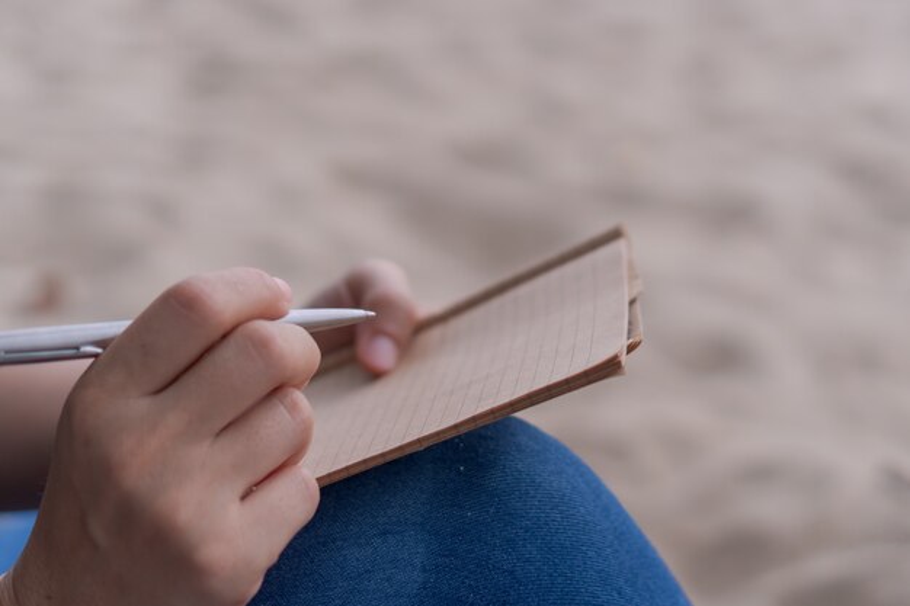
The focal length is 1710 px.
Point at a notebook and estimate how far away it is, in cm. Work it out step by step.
Position in the image: (483, 361)
Opposite edges: (305, 459), (637, 279)
Apparent span = sqrt((637 - 305)^2 + (459 - 279)^2) = 378 px
Actual span ≈ 11.8 cm
Depth = focal length * actual span / apparent span = 1710 * 11.8 / 378 = 53.4 cm
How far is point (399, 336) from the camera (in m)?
0.618
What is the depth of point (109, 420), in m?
0.447
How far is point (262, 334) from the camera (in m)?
0.458
